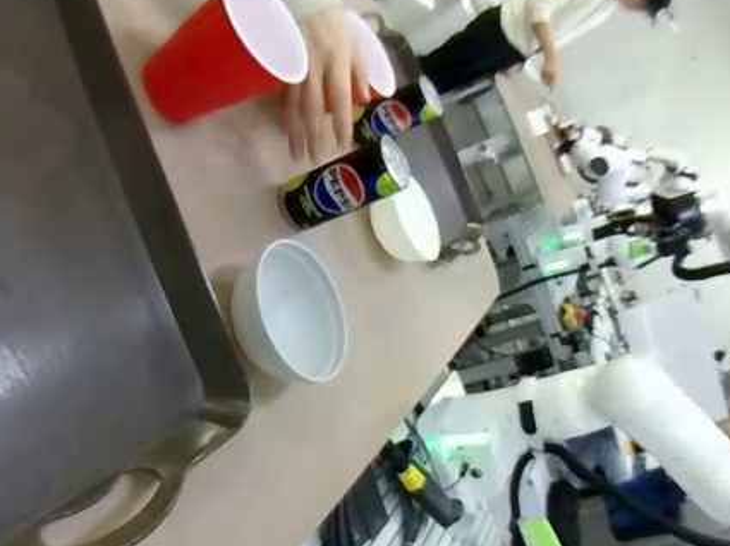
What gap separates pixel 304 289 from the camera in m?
0.511

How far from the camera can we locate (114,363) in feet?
1.163

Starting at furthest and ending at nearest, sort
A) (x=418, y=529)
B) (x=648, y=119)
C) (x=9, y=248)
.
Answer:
(x=648, y=119) > (x=418, y=529) > (x=9, y=248)

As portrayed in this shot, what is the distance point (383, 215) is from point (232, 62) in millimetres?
342

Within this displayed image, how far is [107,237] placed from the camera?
0.377 meters

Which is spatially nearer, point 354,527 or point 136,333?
point 136,333

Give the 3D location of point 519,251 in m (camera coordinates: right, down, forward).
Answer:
(0.605, -0.088, 2.389)

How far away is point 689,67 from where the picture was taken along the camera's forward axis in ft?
13.600

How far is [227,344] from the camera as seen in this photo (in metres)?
0.411

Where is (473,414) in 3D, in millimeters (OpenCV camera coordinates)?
(197, 251, 1086)

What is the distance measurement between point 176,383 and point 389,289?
36.1cm

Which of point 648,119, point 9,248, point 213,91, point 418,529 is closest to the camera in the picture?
point 9,248

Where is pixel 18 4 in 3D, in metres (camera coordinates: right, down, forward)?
(-0.234, -0.192, 0.357)

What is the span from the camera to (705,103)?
13.586ft

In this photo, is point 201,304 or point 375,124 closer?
point 201,304

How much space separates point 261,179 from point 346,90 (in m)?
0.113

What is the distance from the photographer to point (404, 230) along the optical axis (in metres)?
0.725

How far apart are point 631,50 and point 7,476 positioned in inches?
194.68

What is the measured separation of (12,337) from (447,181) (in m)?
0.764

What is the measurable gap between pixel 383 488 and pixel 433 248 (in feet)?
1.135

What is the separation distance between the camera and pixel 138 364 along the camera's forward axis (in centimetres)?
37.1

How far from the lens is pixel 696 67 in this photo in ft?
13.510

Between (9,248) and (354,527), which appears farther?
(354,527)
